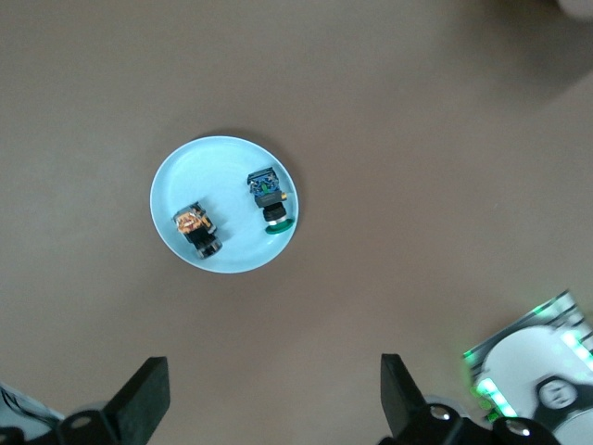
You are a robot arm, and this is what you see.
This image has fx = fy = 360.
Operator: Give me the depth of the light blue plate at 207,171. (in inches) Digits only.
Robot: 17.6
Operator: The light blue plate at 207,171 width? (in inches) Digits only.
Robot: 7.2
